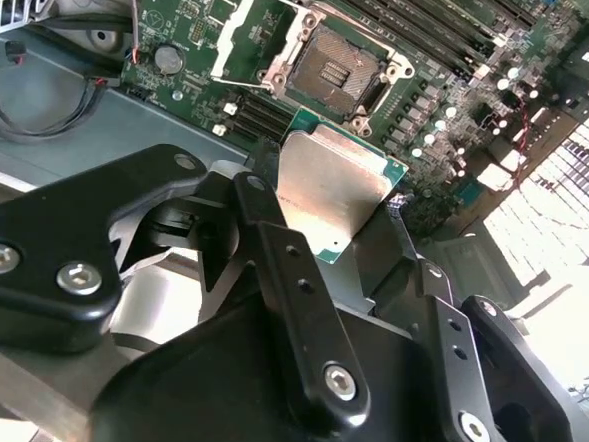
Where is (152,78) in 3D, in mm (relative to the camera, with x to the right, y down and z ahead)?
(-109, -109, 300)

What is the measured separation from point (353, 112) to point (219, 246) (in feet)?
0.75

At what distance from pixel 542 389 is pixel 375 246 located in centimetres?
6.6

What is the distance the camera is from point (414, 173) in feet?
1.13

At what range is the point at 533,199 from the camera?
0.29 metres

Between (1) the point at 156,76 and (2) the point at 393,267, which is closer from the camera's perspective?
(2) the point at 393,267

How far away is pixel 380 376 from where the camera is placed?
0.08 metres

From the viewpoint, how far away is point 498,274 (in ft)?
0.94

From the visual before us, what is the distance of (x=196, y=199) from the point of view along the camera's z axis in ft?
0.33

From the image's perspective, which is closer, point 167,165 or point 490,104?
point 167,165

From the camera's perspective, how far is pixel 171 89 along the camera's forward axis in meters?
0.30

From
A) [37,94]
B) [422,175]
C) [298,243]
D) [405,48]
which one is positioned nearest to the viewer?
[298,243]

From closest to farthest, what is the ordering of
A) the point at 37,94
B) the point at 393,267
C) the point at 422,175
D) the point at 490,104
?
the point at 393,267 < the point at 37,94 < the point at 490,104 < the point at 422,175

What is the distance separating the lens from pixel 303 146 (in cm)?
13.7

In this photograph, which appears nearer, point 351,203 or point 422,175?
point 351,203

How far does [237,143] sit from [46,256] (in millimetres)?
277

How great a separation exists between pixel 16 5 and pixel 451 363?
0.31 metres

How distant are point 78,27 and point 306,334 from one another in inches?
12.60

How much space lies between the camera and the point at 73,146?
0.767ft

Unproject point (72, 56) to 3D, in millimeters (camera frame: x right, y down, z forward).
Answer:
(-173, -128, 302)

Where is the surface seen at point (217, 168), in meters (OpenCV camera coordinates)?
(-0.024, -0.016, 0.122)

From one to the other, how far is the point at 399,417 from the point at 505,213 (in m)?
0.28

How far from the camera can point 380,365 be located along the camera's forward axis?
80 mm
